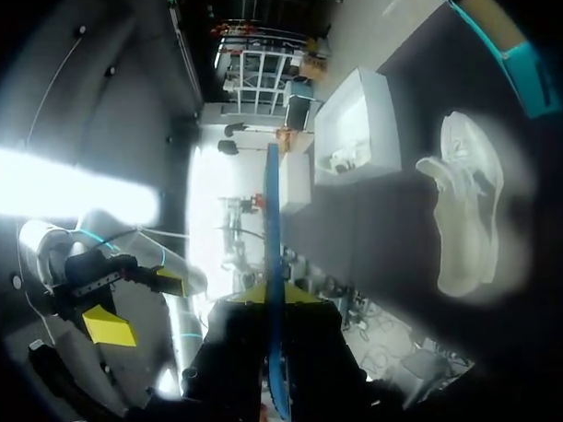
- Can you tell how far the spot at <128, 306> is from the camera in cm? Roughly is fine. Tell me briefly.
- The camera sees the spot at <128, 306> at a depth of 218 cm.
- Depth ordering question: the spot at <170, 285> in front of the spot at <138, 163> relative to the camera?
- yes
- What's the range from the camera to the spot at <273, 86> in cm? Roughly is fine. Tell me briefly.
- The range from the camera to the spot at <273, 86> is 357 cm.
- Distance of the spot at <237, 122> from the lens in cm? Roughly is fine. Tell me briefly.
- Along the camera's viewing axis, the spot at <237, 122> is 447 cm out.
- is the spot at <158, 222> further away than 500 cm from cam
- no
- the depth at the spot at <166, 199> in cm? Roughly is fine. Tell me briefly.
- The spot at <166, 199> sits 402 cm from the camera.
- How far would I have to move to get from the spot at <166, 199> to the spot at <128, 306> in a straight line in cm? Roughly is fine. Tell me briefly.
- The spot at <166, 199> and the spot at <128, 306> sit about 262 cm from each other.
